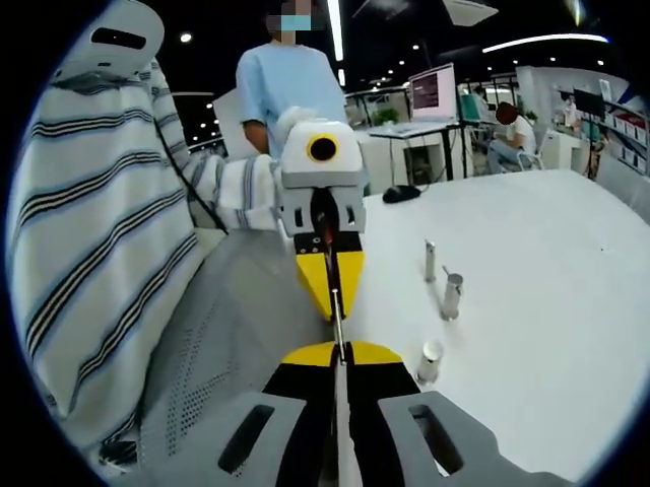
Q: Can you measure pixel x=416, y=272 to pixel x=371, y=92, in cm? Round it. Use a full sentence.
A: The straight-line distance between pixel x=416, y=272 and pixel x=371, y=92 is 535 cm.
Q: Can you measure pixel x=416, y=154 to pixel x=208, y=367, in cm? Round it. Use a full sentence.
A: The straight-line distance between pixel x=416, y=154 and pixel x=208, y=367 is 262 cm.
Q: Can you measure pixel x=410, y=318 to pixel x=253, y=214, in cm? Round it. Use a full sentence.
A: The straight-line distance between pixel x=410, y=318 and pixel x=253, y=214 is 24 cm.
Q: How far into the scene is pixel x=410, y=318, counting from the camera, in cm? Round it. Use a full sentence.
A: The distance between the lens and pixel x=410, y=318 is 26 cm.
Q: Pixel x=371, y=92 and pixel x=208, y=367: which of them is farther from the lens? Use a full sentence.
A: Of pixel x=371, y=92 and pixel x=208, y=367, the more distant from the viewpoint is pixel x=371, y=92.
